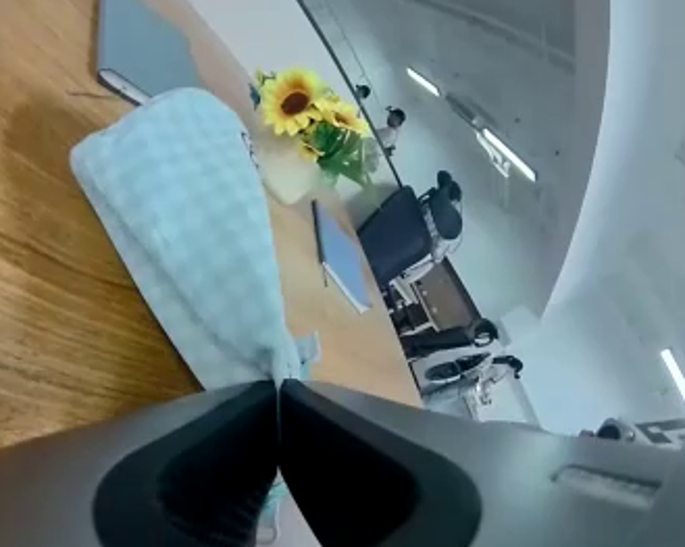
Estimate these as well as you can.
the surface at (402, 28) camera depth (metres):
4.02
depth reading for the surface at (519, 25) (metres):
2.45
camera range to the surface at (334, 136) (metres):
0.37
point-to-point distance the surface at (267, 132)–the surface at (232, 292) (metres):
0.34
proximity winner the surface at (388, 92) vs the surface at (232, 292):
surface at (232, 292)
the surface at (502, 5) observed depth (metres):
2.40
